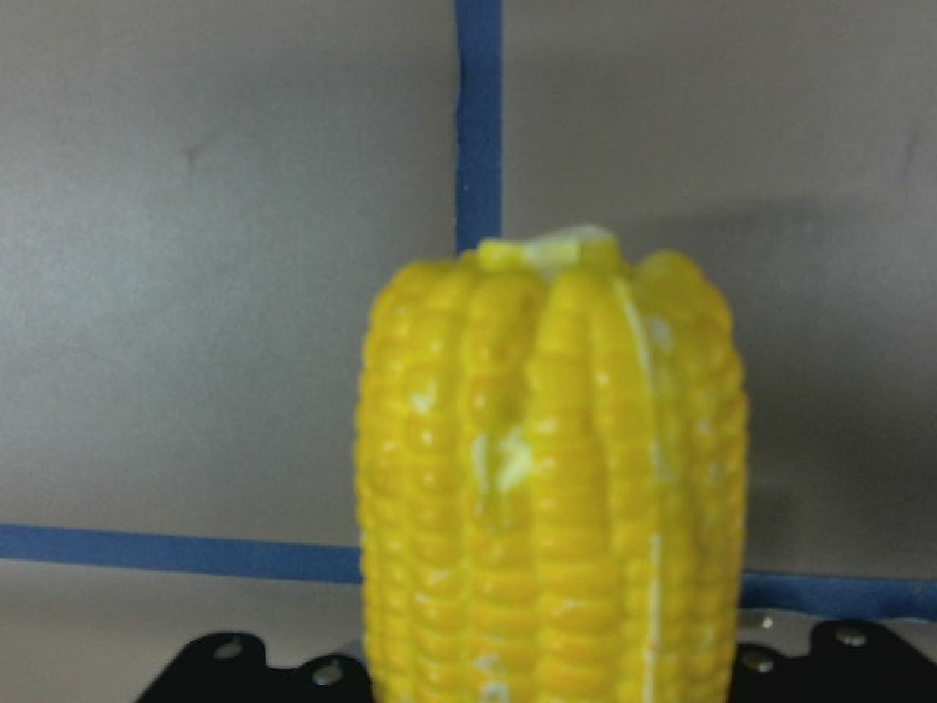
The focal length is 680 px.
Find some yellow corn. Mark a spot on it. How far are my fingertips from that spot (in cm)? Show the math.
Where the fingertips would meet: pixel (525, 597), depth ≈ 16.0 cm
Yellow corn: pixel (551, 418), depth ≈ 8.7 cm
Ahead = object depth - fingertip depth = 8.7 - 16.0 = -7.3 cm
Right of the fingertips ≈ -0.2 cm
Down from the fingertips ≈ -4.9 cm
Distance = sqrt(ahead^2 + right^2 + down^2) = sqrt((-7.3)^2 + (-0.2)^2 + (-4.9)^2) = 8.8 cm
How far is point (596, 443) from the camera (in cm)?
8.7
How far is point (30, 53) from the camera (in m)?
0.153
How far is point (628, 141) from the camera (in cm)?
14.1
